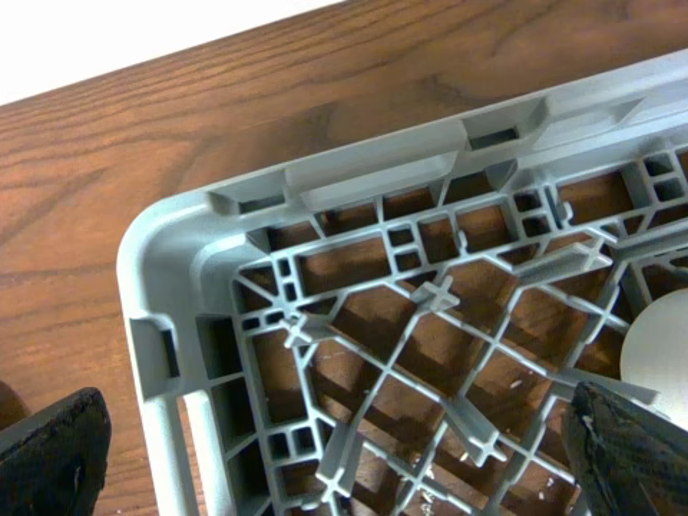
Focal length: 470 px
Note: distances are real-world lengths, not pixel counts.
* **the point at column 638, row 483–the point at column 93, row 453 distance:** 0.097 metres
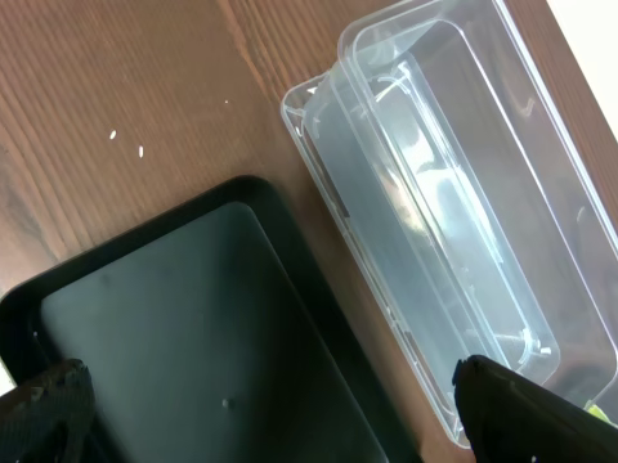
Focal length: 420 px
* **the point at column 247, row 296–the point at column 197, row 50 distance:** 0.190 metres
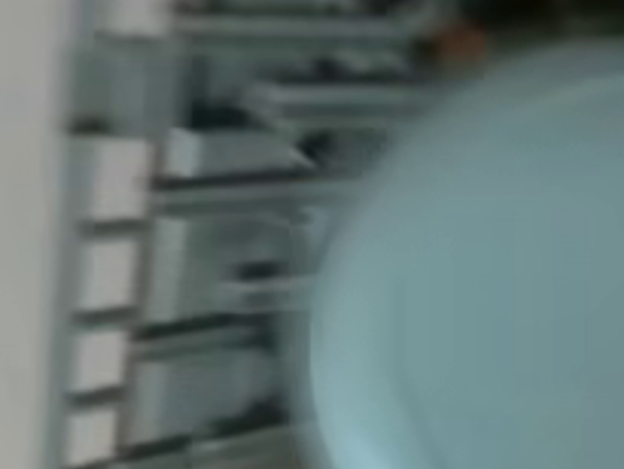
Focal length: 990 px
* **the point at column 433, row 443–the point at column 196, row 232 distance:** 0.213 metres
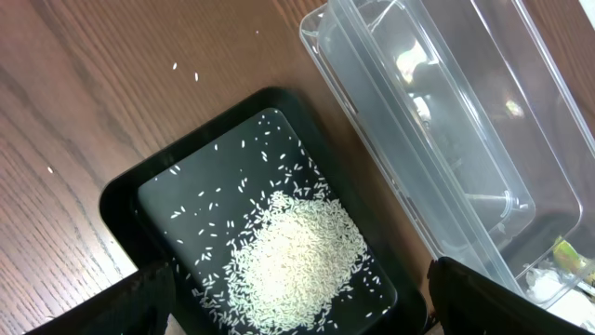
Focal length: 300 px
* **the point at column 28, row 194–the point at column 136, row 237 distance:** 0.100 metres
